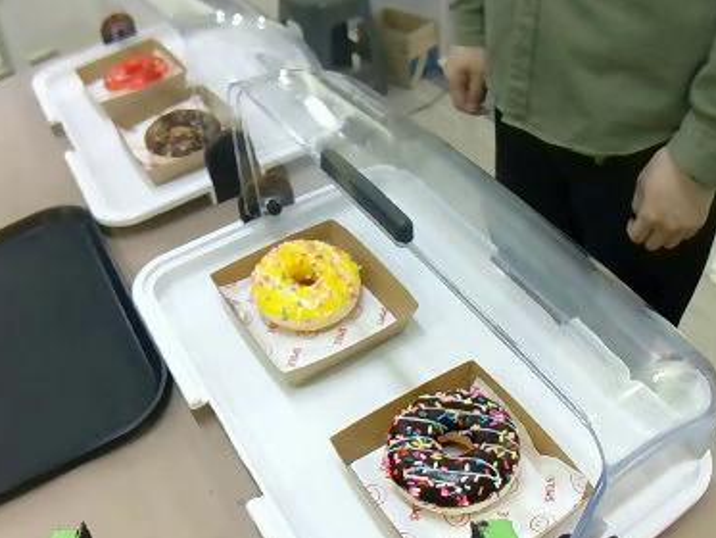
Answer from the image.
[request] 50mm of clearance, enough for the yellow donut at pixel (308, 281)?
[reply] No.
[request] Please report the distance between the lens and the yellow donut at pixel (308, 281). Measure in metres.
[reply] Its depth is about 0.604m.
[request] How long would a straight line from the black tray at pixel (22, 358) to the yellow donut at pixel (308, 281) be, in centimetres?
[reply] Around 27.9cm.
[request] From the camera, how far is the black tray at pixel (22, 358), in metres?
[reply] Somewhere near 0.610m.
